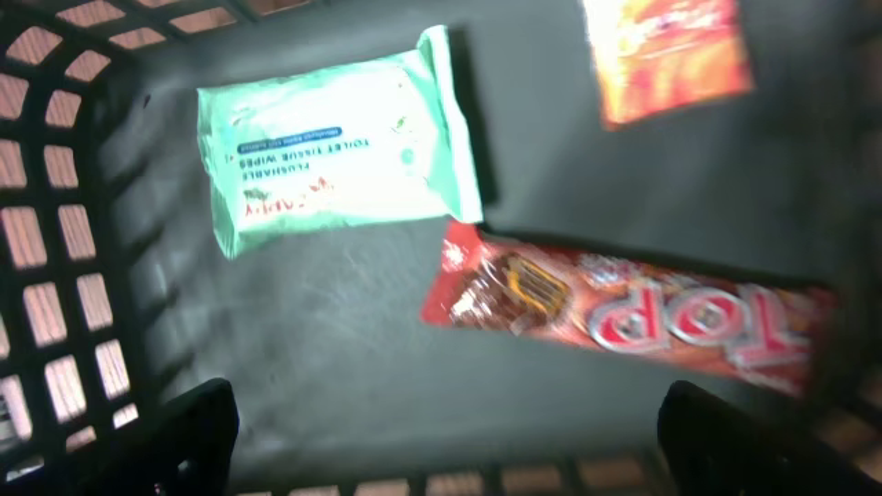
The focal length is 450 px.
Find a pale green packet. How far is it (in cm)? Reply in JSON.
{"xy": [335, 146], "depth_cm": 20.0}
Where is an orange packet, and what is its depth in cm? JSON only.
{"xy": [669, 50], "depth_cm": 18.0}
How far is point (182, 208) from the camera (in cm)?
23.8
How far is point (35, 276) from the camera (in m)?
0.198
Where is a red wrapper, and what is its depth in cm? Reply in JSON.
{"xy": [580, 298], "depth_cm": 20.3}
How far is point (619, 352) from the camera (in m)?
0.212
